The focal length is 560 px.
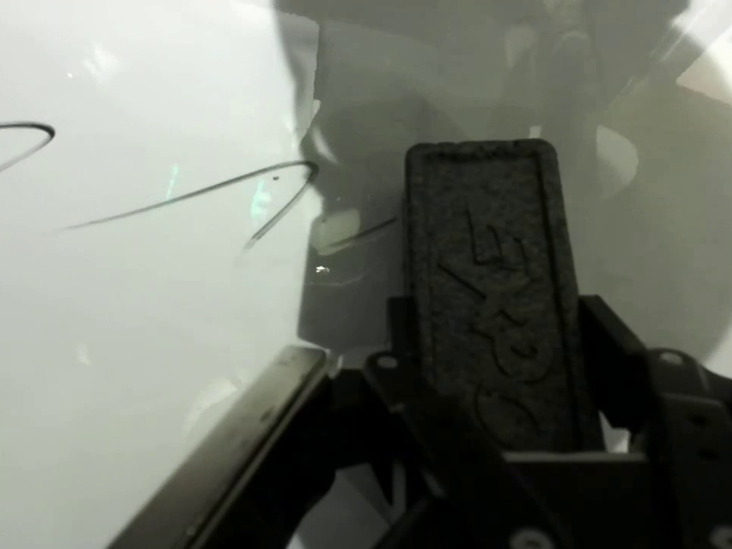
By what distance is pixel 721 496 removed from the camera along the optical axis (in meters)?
0.075

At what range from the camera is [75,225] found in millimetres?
193

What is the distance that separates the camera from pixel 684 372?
116 mm

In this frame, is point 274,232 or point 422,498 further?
point 274,232

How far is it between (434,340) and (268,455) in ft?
0.201

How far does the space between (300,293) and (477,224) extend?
0.214 feet

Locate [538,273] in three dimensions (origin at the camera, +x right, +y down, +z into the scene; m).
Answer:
(0.047, 0.000, 0.150)

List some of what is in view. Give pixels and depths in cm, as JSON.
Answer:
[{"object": "eraser", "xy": [489, 229], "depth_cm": 15.7}]

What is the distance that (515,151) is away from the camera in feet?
0.540

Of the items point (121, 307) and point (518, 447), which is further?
point (121, 307)

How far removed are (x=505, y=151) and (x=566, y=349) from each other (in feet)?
0.203

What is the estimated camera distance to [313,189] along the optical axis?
0.199 meters

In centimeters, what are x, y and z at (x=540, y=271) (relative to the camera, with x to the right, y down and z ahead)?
(4.8, -0.1, 15.0)

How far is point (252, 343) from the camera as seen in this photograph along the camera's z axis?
18.5 centimetres

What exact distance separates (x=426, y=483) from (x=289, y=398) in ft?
0.110

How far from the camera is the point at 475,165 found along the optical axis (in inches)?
6.49

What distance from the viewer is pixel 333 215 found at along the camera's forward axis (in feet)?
0.642

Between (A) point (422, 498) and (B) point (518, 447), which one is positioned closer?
(A) point (422, 498)
